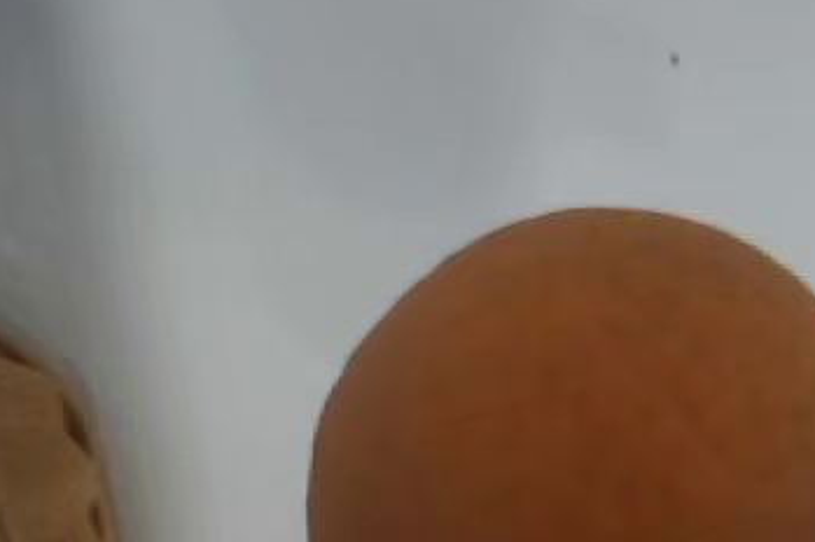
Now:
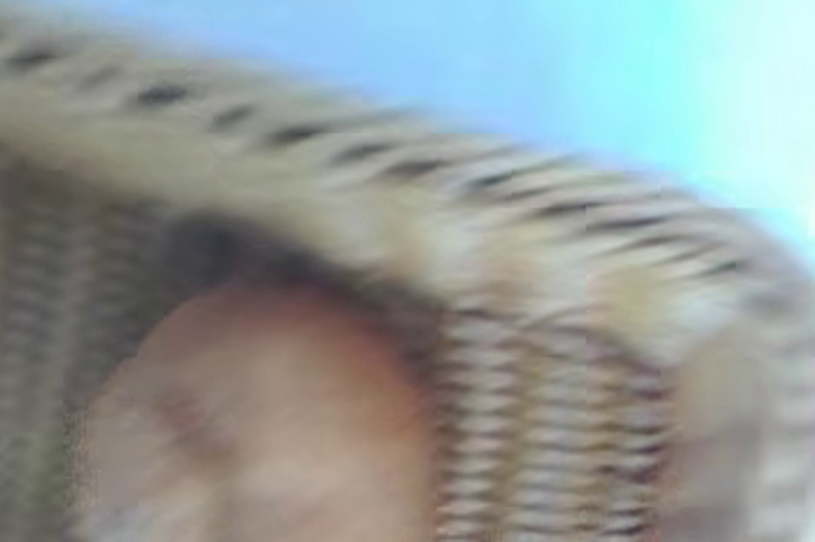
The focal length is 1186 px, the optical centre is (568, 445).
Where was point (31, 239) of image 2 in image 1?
out of view
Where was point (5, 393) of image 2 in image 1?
out of view
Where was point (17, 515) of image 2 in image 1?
out of view
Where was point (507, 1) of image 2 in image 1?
out of view
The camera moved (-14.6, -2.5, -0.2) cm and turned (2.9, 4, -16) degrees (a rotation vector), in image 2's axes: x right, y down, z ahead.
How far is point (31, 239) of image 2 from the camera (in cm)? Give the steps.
Match in image 1: out of view, so can't triangulate
Depth ≈ 29.0 cm
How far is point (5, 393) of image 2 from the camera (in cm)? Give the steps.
Match in image 1: out of view, so can't triangulate
Depth ≈ 30.0 cm
